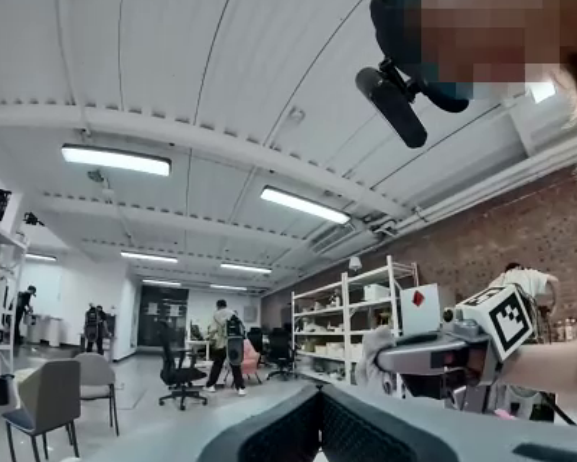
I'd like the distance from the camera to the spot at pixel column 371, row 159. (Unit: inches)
about 98.8 in
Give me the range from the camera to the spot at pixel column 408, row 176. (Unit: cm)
about 268.5 cm
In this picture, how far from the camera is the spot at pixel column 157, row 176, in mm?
about 2878 mm
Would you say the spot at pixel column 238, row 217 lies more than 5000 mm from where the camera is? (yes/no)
no
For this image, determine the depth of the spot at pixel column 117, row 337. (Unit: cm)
about 433.4 cm
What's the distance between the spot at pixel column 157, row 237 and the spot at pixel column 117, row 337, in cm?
about 273.0 cm
